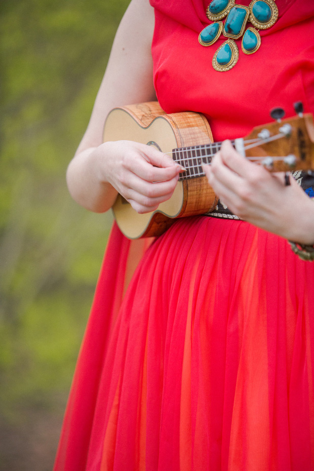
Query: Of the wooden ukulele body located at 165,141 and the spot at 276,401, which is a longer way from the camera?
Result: The wooden ukulele body located at 165,141
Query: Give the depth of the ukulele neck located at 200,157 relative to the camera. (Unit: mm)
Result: 814 mm
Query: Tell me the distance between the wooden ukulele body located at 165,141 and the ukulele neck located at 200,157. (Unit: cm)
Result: 11.4 cm
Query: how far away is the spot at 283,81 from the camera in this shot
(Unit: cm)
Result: 78.1 cm
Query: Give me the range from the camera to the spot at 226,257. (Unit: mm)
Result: 807 mm
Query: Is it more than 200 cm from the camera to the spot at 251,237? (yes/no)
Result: No
